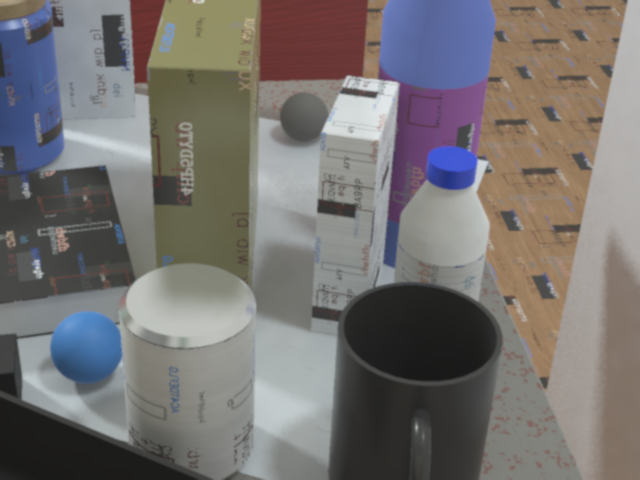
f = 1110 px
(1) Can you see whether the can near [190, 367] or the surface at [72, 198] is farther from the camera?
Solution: surface at [72, 198]
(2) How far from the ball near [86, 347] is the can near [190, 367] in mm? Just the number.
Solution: 121
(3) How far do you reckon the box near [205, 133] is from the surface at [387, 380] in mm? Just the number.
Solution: 200
